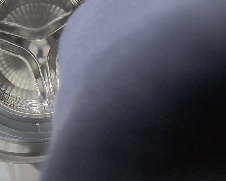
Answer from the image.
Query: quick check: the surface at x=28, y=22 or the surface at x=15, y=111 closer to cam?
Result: The surface at x=15, y=111.
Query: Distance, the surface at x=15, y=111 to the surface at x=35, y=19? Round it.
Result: 0.33m.
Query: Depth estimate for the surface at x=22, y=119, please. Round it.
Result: 0.19m.
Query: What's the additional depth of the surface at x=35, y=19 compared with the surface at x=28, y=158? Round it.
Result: 0.12m.
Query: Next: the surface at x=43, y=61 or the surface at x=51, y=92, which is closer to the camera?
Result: The surface at x=43, y=61.
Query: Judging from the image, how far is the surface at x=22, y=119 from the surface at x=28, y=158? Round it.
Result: 0.09m.
